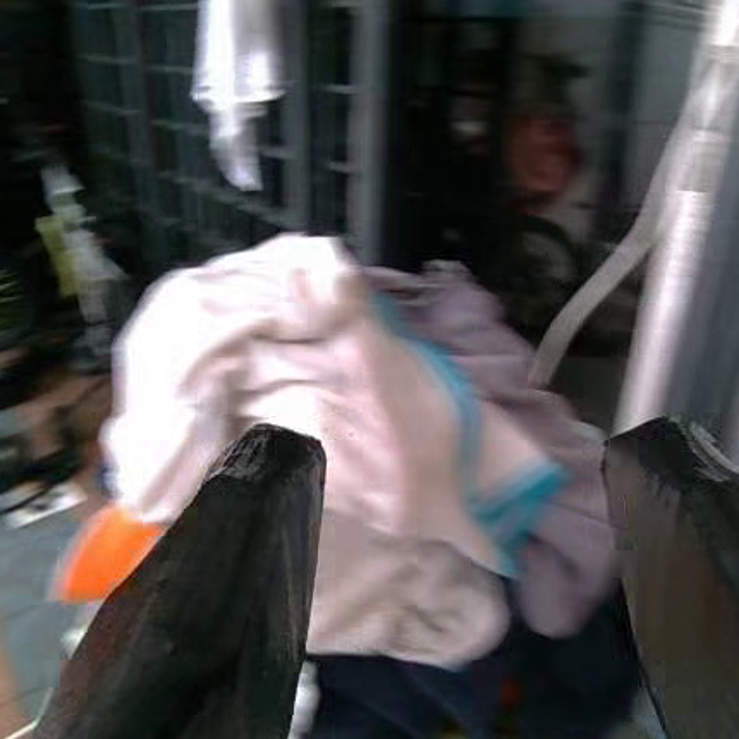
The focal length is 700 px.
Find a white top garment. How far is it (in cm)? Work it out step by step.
Position in the image: (270, 334)
Opposite edges: (149, 290), (494, 644)
Span in the image = sqrt((494 - 149)^2 + (644 - 290)^2) = 494 px
Physical span ≈ 24.5 cm
Distance from the camera = focal length * physical span / span in the image = 700 * 24.5 / 494 = 34.7 cm
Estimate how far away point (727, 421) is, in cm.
78.5
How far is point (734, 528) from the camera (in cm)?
6.9
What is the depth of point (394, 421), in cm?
32.1
